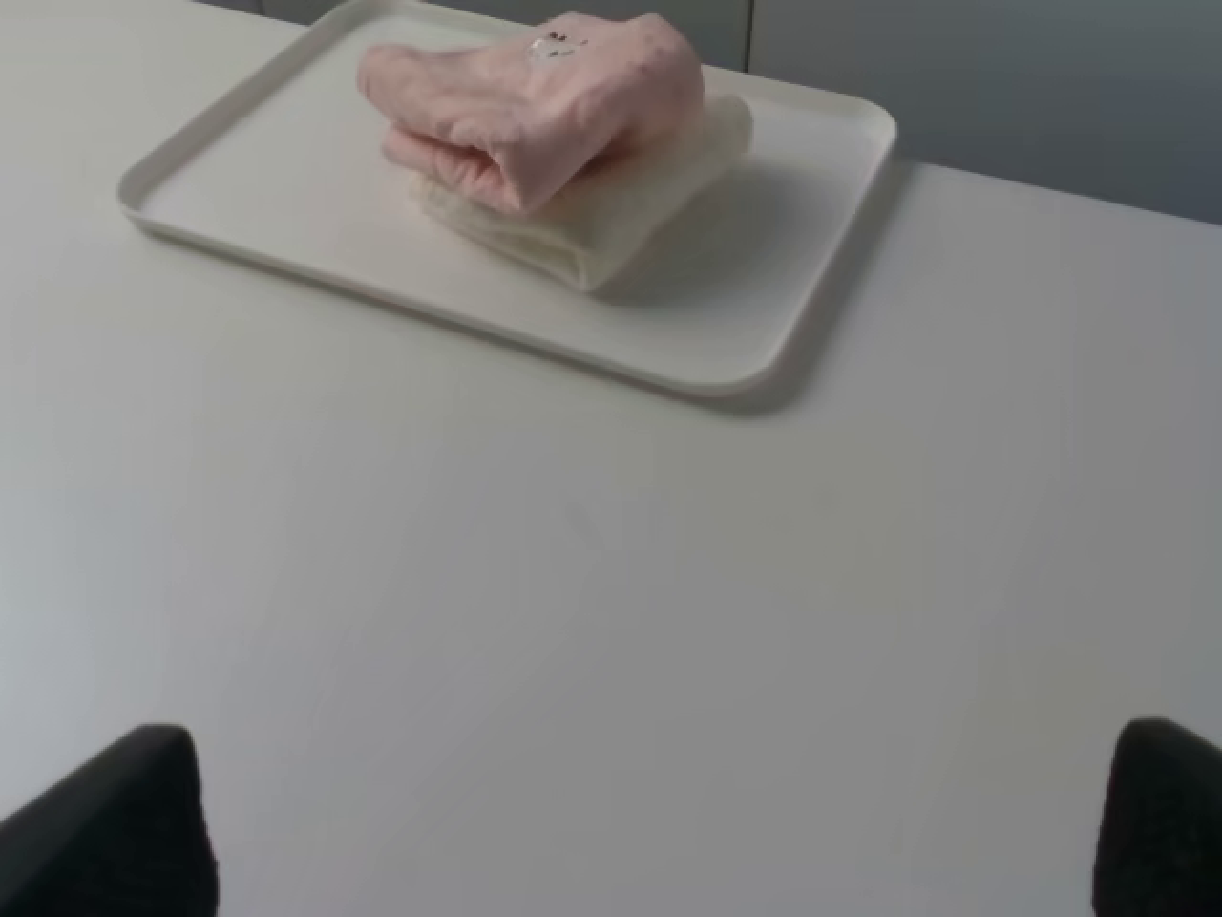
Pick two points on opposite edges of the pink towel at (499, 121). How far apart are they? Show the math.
True size ≈ 16.1 cm
Endpoints: (384, 141), (700, 87)
Size in the image = √((700 - 384)² + (141 - 87)²) = 321 px
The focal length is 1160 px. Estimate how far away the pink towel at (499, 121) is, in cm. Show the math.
Depth = focal length · true size / size in the image = 1160 · 16.1 / 321 = 58.2 cm
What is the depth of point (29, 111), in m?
0.66
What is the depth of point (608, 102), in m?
0.55
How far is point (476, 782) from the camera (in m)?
0.40
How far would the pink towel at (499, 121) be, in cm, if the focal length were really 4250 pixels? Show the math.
Depth = focal length · true size / size in the image = 4250 · 16.1 / 321 = 213.2 cm
